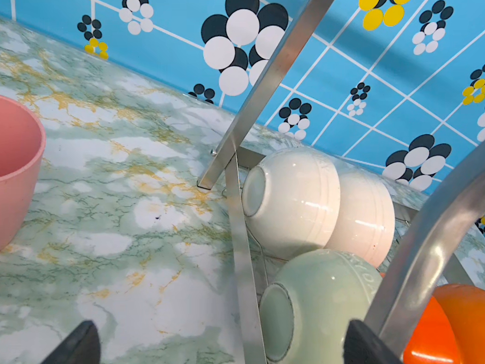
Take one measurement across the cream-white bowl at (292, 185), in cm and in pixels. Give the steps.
True span ≈ 9.5 cm
Opposite edges: (245, 214), (339, 191)
Span in pixels = sqrt((339 - 245)^2 + (214 - 191)^2) = 97 px
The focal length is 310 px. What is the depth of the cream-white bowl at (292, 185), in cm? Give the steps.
Distance from the camera = focal length * true span / span in pixels = 310 * 9.5 / 97 = 30.4 cm
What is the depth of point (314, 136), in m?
0.690
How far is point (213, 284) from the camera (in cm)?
33.1
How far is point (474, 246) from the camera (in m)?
0.698
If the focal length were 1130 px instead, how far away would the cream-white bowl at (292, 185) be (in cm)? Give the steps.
Distance from the camera = focal length * true span / span in pixels = 1130 * 9.5 / 97 = 110.7 cm
